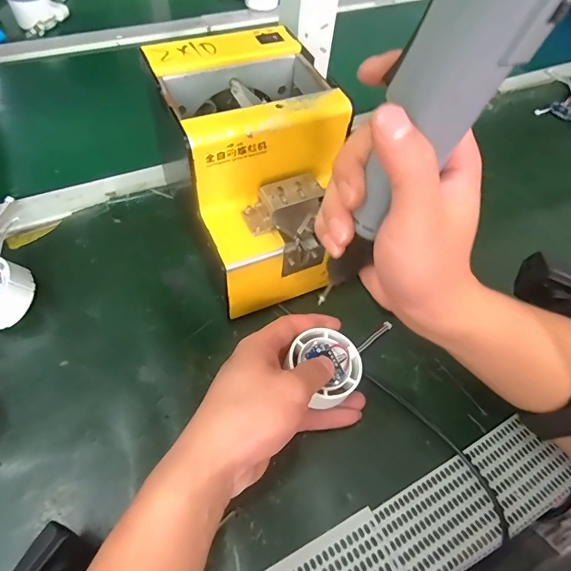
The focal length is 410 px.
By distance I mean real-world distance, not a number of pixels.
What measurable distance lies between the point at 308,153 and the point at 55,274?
0.827 ft

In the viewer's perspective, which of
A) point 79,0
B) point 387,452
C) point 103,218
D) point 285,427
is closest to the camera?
point 285,427

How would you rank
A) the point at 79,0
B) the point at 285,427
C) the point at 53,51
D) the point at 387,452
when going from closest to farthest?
the point at 285,427, the point at 387,452, the point at 53,51, the point at 79,0

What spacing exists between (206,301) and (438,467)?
0.221m

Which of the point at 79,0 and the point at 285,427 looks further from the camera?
the point at 79,0

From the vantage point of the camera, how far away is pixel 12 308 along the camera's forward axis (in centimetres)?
32.1

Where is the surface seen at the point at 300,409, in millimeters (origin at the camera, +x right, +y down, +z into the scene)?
(9, 71, 235)

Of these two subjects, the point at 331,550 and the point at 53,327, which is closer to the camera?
the point at 331,550

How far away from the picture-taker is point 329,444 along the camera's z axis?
0.301 metres

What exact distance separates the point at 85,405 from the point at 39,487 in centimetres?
5.7

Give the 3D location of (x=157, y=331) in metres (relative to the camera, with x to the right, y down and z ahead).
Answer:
(-0.105, 0.037, 0.337)

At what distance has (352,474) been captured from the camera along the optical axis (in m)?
0.289

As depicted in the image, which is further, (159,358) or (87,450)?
(159,358)

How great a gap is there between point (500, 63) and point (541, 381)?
17.6 cm

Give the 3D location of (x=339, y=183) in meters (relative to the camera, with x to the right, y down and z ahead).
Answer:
(0.028, -0.053, 0.213)

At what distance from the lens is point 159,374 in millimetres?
316

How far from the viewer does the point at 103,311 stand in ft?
1.152

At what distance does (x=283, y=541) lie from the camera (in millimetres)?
258

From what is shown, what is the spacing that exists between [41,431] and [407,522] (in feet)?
0.857

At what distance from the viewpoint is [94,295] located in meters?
0.362

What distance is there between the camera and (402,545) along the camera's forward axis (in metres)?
0.263

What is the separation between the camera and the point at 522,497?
0.275m

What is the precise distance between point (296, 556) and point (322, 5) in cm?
43.5
